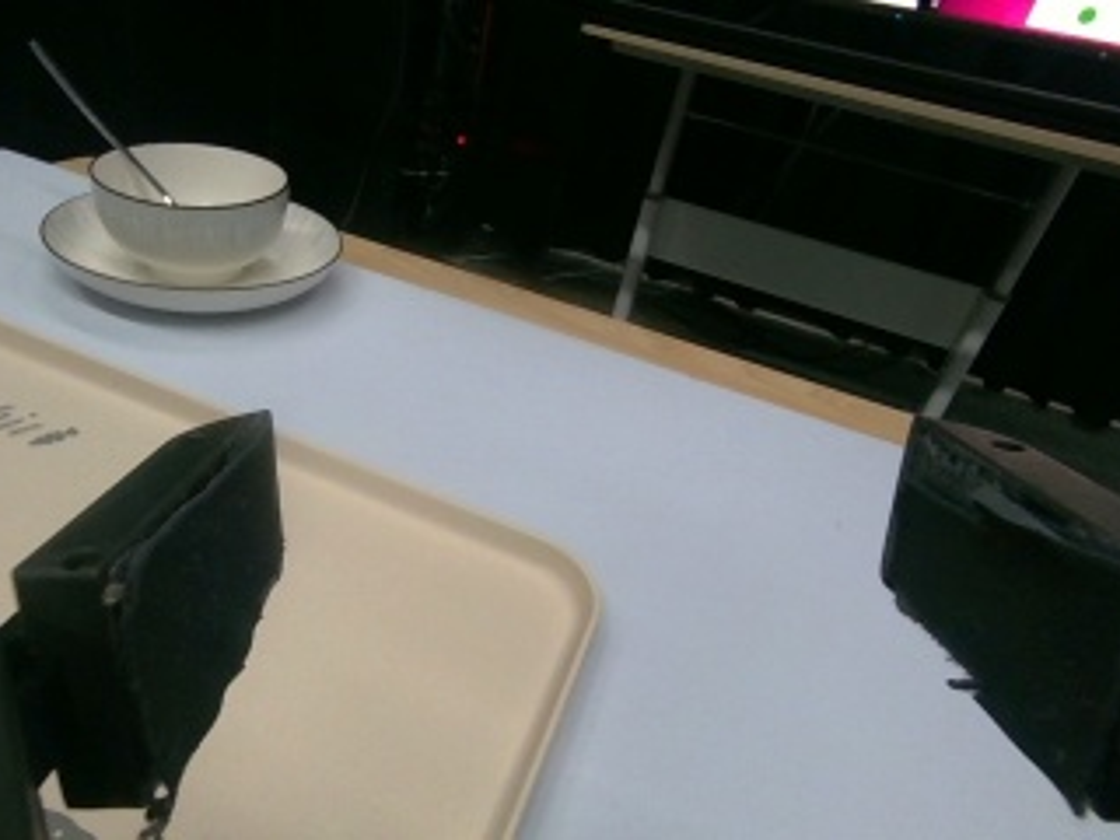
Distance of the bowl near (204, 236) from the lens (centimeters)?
About 43.2 cm from the camera.

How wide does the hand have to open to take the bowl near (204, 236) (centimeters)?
Close to 10.2 cm.

